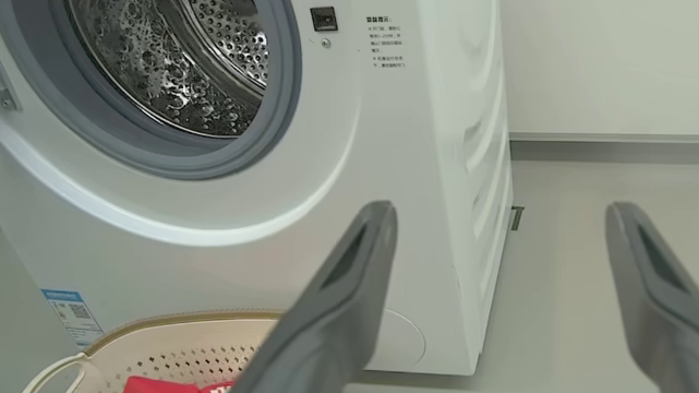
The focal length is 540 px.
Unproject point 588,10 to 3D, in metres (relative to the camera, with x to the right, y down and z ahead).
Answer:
(0.436, -0.351, 0.925)

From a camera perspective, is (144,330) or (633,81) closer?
(144,330)

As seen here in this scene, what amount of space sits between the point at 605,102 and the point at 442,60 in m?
0.646

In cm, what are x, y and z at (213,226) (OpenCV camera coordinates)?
(-15.4, 3.5, 67.0)

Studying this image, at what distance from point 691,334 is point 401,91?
1.398ft

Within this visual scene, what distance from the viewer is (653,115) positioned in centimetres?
96.5

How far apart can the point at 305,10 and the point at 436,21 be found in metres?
0.117

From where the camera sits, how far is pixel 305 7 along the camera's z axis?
500 mm

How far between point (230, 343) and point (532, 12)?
77.0cm

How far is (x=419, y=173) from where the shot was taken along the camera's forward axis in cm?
51.8

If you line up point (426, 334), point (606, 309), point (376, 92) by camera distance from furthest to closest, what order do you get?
point (606, 309) → point (426, 334) → point (376, 92)

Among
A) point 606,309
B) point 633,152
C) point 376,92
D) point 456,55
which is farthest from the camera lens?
point 633,152

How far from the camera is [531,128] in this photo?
1085mm

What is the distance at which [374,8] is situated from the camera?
18.04 inches

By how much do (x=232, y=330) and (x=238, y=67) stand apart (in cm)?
31.2

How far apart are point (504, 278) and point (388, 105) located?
1.485ft

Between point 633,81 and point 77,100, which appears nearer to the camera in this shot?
point 77,100

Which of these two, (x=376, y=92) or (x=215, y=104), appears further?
(x=215, y=104)

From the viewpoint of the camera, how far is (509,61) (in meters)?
1.033

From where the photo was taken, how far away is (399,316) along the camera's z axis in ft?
2.035

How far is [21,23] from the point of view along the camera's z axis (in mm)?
629

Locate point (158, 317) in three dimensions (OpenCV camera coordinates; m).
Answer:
(-0.222, 0.144, 0.695)

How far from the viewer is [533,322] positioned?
732 mm
